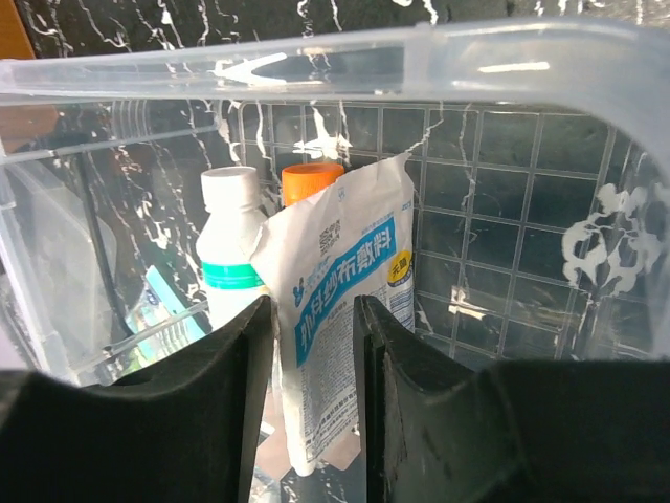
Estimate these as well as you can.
Farther from the gripper's fingertips: the white gauze pack or the white bottle? Answer: the white bottle
Picture the gripper moving 1 inch forward the way it points: would its fingertips end up past the orange cap near column 304, row 180? Reply YES or NO. Answer: NO
